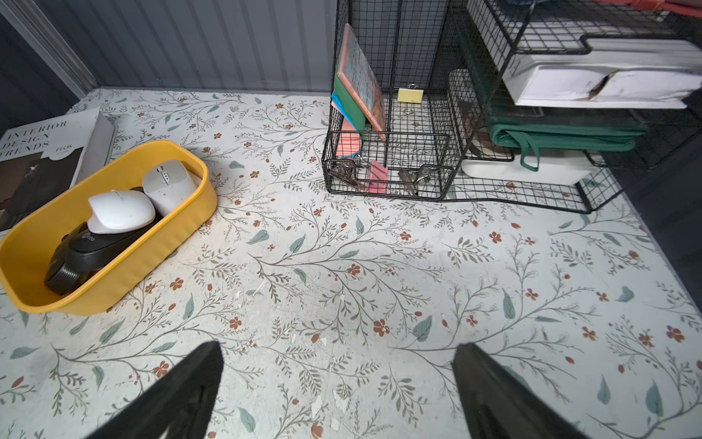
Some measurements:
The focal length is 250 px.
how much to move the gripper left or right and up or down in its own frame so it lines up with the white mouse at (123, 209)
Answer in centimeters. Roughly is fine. 28 cm left, 4 cm down
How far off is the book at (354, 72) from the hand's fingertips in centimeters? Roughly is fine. 44 cm
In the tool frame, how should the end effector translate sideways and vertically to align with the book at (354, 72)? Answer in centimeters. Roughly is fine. 2 cm right, 10 cm up
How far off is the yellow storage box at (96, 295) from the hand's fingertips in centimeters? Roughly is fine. 35 cm
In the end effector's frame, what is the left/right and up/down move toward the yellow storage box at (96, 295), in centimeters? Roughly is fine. 29 cm left, 12 cm down
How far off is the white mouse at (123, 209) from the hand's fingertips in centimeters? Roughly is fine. 35 cm
